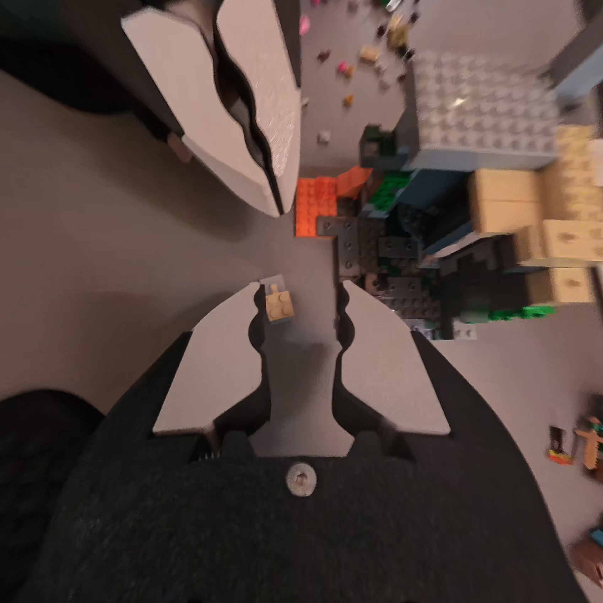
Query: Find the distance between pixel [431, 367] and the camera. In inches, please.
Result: 3.1 inches.
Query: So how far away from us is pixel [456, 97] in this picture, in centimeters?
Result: 11.3 centimeters.
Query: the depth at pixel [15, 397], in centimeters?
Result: 15.8 centimeters.
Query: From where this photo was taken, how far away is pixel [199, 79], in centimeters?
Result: 10.9 centimeters.
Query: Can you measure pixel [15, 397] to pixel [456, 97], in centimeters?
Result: 29.4 centimeters.
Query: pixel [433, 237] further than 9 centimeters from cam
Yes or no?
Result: Yes.
